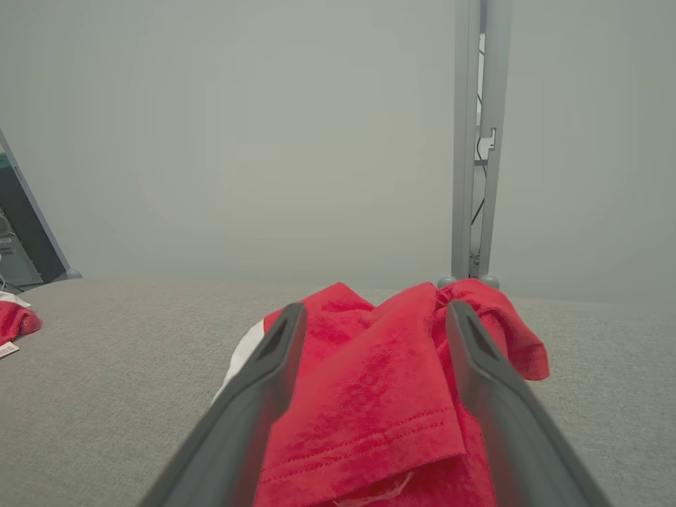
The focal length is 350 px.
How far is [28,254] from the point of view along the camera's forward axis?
1305mm

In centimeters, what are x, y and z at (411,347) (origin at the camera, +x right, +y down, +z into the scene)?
(3.3, 4.2, 15.2)

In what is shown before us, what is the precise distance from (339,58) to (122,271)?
0.70m

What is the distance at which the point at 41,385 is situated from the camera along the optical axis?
0.29 meters

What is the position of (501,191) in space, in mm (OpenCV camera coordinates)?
(268, -103, 557)

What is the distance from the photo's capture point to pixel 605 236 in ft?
1.71

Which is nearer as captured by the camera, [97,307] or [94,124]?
[97,307]

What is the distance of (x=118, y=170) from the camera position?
75.6cm

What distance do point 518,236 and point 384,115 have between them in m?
0.30

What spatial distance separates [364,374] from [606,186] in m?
0.55

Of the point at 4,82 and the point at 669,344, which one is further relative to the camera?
the point at 4,82

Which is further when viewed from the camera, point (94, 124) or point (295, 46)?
point (94, 124)

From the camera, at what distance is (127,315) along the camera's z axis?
0.40 meters

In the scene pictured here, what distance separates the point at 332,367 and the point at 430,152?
47.8 centimetres

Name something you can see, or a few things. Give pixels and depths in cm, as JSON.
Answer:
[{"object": "folded red garment", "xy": [372, 393], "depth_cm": 14.4}]

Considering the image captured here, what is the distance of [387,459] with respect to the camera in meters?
0.13

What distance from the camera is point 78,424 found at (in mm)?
246

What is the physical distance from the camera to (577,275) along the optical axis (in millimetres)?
562
